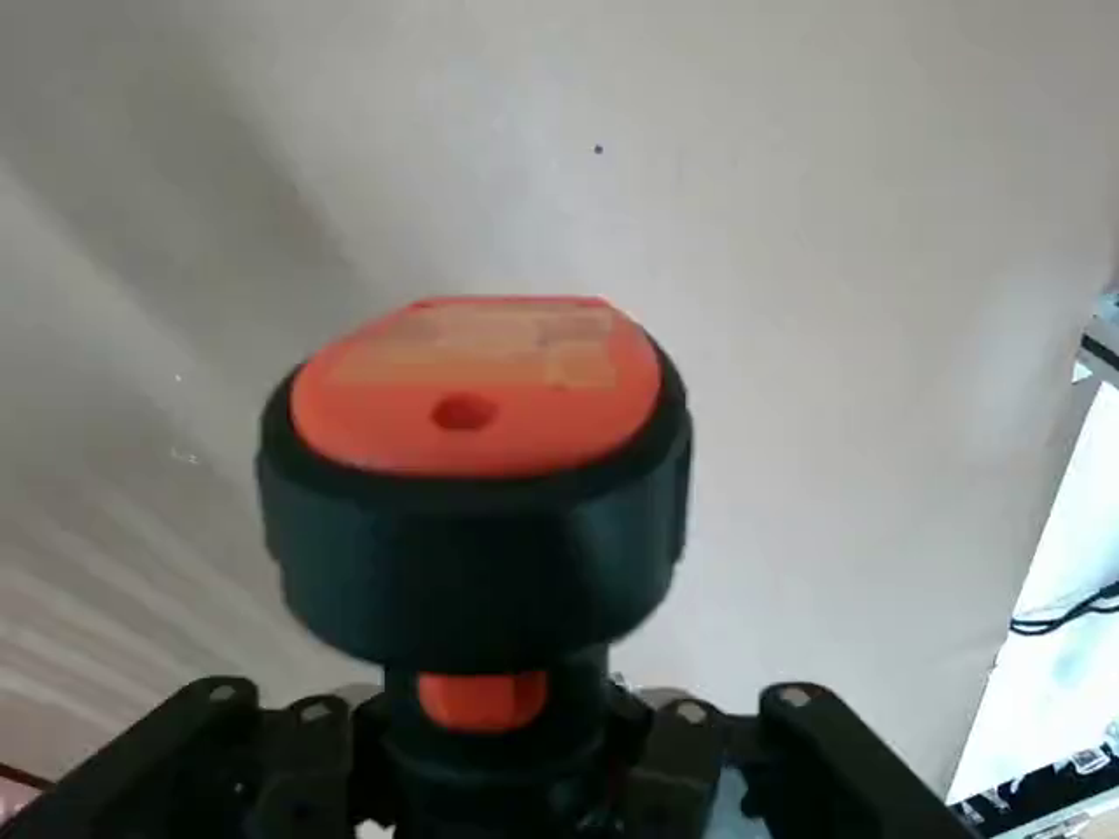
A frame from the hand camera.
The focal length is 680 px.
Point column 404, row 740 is 8 inches above the table.
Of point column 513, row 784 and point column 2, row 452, point column 2, row 452 is lower.
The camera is 10 inches above the table.
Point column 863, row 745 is 9 inches above the table.
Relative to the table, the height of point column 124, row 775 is 8 inches.
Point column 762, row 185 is 0 inches above the table.
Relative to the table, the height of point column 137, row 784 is 8 inches.
